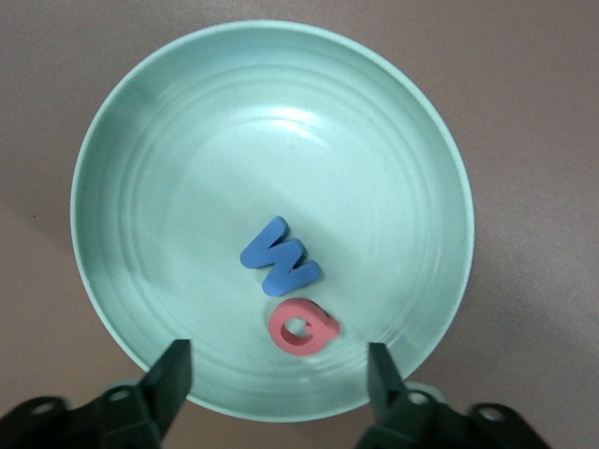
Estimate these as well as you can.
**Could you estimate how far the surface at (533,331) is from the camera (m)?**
0.196 m

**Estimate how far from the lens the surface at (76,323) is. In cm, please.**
23.2 cm

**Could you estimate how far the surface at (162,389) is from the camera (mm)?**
123 mm

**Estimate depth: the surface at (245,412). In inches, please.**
7.7 in

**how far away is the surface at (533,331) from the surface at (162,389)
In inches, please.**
7.4 in

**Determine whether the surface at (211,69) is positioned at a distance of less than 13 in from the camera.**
yes

